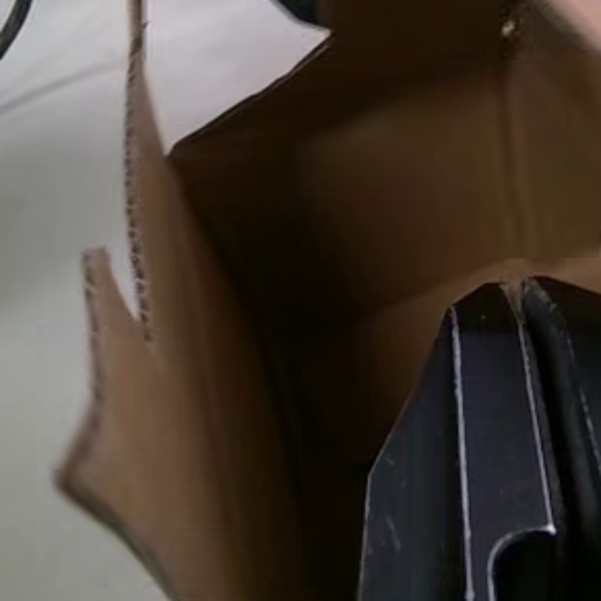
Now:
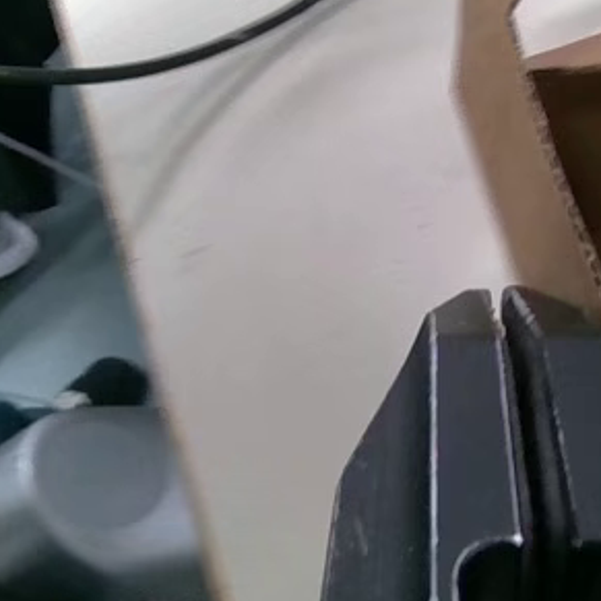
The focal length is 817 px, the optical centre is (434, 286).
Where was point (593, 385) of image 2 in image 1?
on the gripper
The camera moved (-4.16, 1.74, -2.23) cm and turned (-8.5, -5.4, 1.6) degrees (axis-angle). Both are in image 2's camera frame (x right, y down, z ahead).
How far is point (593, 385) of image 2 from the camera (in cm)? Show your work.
Match in image 1: it moves with the camera, so can't triangulate
Depth ≈ 7.0 cm
